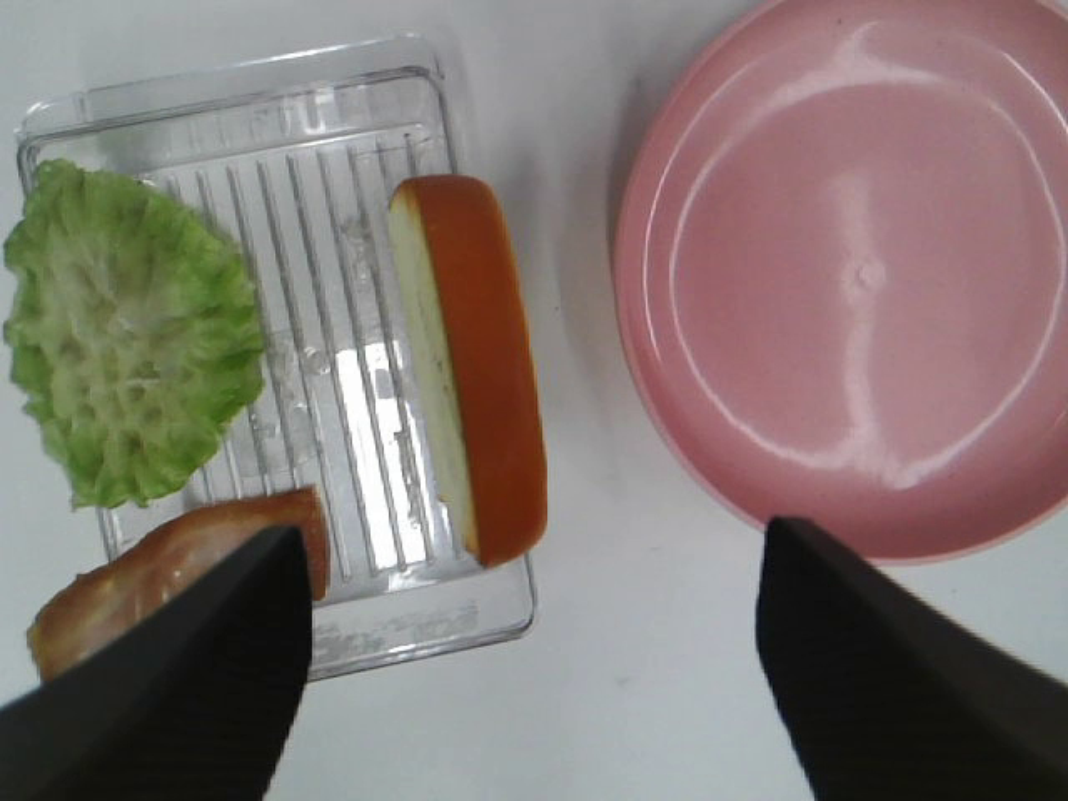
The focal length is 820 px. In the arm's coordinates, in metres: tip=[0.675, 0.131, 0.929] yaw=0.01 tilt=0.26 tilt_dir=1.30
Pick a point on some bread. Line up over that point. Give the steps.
Bread: at (476, 366)
Where the gripper would land: (504, 471)
Error right in the image ≈ -0.007 m
Error up in the image ≈ 0.025 m
Image right, in the arm's axes = (cos(yaw), sin(yaw)) = (cos(0.01), sin(0.01)) = (1.000, 0.010)
Image up, in the arm's axes = (-sin(yaw), cos(yaw)) = (-0.010, 1.000)
Move = error right * image right + error up * image up = -0.007 * (1.000, 0.010) + 0.025 * (-0.010, 1.000) = (-0.007, 0.025) m
Target = tip + move = (0.675, 0.131) + (-0.007, 0.025) = (0.668, 0.156) m
Length of the move = sqrt((-0.007)^2 + 0.025^2) = 0.026 m
Lined up already (within 0.02 m)? 0.026 >= 0.02, so no
